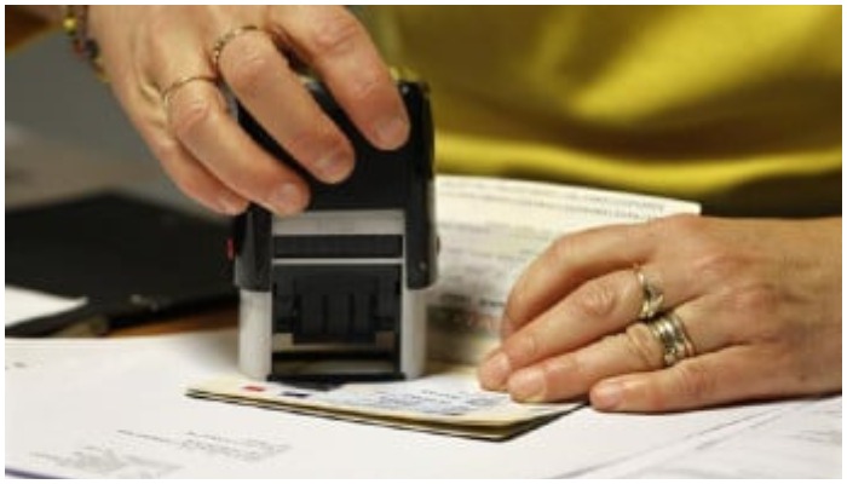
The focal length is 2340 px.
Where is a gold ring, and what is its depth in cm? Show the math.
Position in the image: (183, 84)
Opposite edges: (162, 96), (214, 76)
Span in pixels = sqrt((214 - 162)**2 + (96 - 76)**2) = 56 px
True span ~ 1.8 cm
Depth = focal length * true span / span in pixels = 2340 * 1.8 / 56 = 75.2 cm
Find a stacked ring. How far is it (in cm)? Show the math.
Position in the image: (649, 297)
Opposite edges: (639, 265), (654, 317)
Span in pixels = sqrt((654 - 639)**2 + (317 - 265)**2) = 54 px
True span ~ 1.7 cm
Depth = focal length * true span / span in pixels = 2340 * 1.7 / 54 = 73.7 cm
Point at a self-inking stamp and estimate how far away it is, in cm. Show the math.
Position in the image: (341, 263)
Opposite edges: (298, 379), (409, 84)
Span in pixels = sqrt((409 - 298)**2 + (379 - 84)**2) = 315 px
True span ~ 10.3 cm
Depth = focal length * true span / span in pixels = 2340 * 10.3 / 315 = 76.5 cm
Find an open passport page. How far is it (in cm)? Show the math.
Position in the image: (464, 310)
Opposite edges: (322, 415), (601, 190)
Span in pixels = sqrt((601 - 322)**2 + (415 - 190)**2) = 358 px
True span ~ 12.5 cm
Depth = focal length * true span / span in pixels = 2340 * 12.5 / 358 = 81.7 cm
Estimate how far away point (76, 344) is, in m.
0.810
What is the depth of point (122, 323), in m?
0.846
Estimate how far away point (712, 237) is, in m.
0.757
